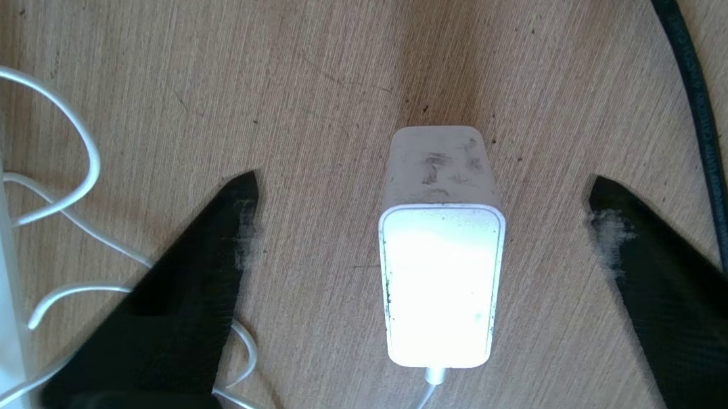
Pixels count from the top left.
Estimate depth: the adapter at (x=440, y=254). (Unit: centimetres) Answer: About 9.6 cm
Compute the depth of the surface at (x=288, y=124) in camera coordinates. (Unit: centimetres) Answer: About 15.2 cm
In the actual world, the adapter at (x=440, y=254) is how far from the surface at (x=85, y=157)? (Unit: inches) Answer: About 5.6 in
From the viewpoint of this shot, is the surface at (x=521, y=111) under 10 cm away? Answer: No
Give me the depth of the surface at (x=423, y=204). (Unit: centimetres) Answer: About 9.2 cm
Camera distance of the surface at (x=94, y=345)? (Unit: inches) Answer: About 2.7 in
